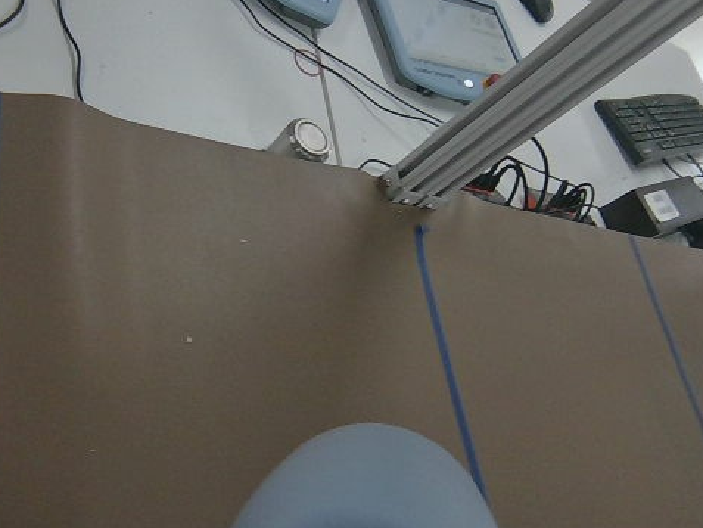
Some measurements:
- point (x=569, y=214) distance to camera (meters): 1.004
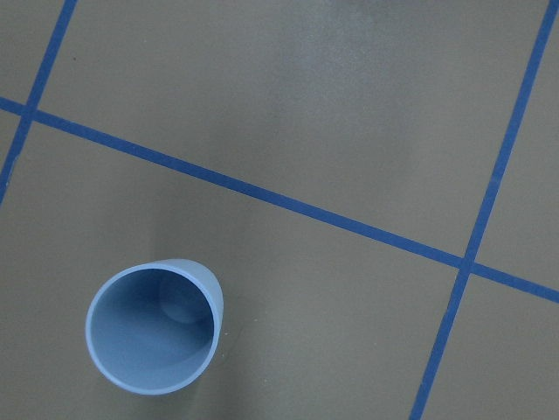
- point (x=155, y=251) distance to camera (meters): 0.346
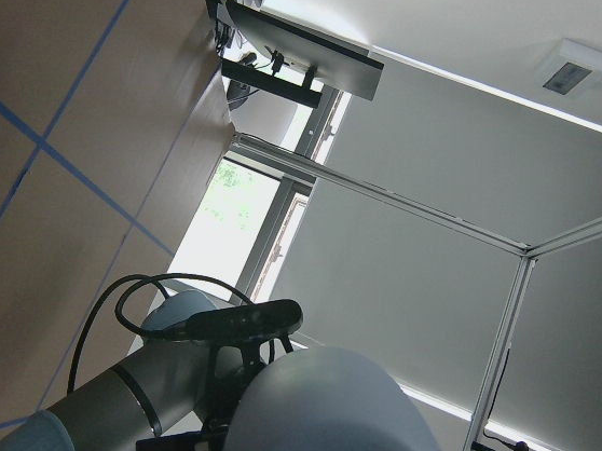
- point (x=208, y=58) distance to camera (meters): 1.035
